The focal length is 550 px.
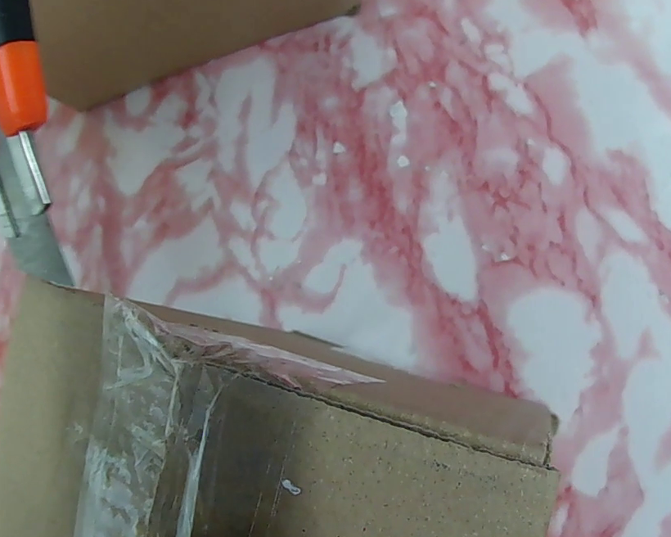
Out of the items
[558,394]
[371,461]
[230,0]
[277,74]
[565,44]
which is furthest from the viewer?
[277,74]

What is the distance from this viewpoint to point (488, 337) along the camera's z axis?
0.24 metres

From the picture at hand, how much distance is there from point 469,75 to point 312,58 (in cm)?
9.4

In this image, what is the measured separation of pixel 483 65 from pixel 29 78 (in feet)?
0.74

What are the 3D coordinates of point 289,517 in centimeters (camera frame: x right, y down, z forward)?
(-0.8, 4.2, 8.6)

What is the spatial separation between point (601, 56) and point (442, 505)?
250 millimetres

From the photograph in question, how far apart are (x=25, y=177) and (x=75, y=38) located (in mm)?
229

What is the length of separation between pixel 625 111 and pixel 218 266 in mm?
231

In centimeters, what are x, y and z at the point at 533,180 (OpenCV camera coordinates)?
(9.3, -4.2, 24.6)

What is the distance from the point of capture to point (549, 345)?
230mm

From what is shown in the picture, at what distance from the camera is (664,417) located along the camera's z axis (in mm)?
203

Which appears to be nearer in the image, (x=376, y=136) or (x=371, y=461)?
(x=371, y=461)

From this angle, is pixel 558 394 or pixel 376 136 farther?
pixel 376 136

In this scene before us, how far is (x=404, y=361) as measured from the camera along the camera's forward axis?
255 millimetres

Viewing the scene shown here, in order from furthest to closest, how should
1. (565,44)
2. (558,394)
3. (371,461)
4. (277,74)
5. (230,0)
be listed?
(277,74) > (230,0) > (565,44) > (558,394) > (371,461)

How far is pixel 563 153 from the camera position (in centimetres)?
24.3

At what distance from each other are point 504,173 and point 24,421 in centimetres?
22.4

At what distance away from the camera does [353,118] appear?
29.0 cm

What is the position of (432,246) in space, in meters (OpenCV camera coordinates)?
(0.046, -0.010, 0.260)

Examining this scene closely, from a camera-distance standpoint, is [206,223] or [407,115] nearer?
[407,115]

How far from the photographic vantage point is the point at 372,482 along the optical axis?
0.08 metres

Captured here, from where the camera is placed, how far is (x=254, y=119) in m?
0.32

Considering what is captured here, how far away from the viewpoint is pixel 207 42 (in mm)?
319
